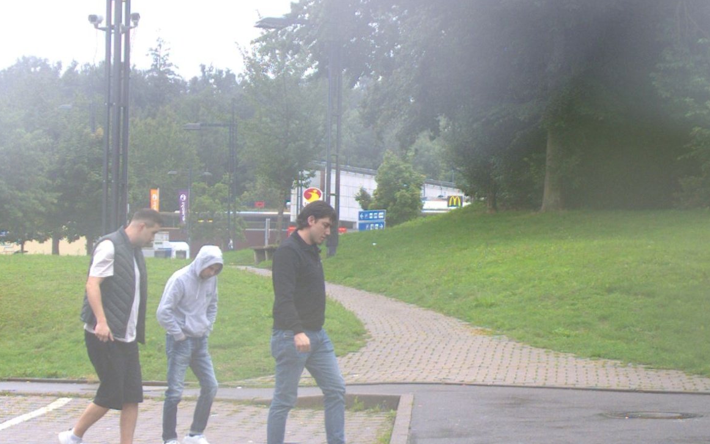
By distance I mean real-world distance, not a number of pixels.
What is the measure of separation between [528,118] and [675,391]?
3108cm

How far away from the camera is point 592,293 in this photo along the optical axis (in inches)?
1150

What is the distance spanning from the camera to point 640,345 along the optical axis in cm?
2381

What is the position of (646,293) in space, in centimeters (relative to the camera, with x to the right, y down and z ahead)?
(405, 98, 2924)

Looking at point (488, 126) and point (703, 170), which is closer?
point (703, 170)

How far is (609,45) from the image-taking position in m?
47.8

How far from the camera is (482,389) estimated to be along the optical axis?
19788 mm

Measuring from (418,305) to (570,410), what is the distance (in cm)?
1492

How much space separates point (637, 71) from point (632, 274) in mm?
16104

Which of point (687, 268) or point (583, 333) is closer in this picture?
point (583, 333)

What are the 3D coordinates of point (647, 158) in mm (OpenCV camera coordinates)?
(6949, -1499, 50039)

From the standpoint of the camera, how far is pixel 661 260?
31348 mm

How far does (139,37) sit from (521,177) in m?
27.1

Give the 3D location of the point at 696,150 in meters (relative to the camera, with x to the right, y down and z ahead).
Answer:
(7.81, -1.62, 48.23)

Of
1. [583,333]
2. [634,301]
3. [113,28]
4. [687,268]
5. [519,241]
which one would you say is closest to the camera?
[113,28]

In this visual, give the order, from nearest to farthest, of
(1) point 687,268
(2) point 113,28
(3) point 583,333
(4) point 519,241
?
(2) point 113,28 < (3) point 583,333 < (1) point 687,268 < (4) point 519,241

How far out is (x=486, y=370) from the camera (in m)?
22.1

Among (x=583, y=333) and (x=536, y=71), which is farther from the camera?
(x=536, y=71)

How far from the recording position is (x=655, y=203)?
4957cm

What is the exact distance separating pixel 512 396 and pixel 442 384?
1.77m

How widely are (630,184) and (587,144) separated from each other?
4.87 feet

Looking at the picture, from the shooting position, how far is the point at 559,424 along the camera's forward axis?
1635 centimetres

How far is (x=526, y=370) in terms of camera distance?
21923 millimetres
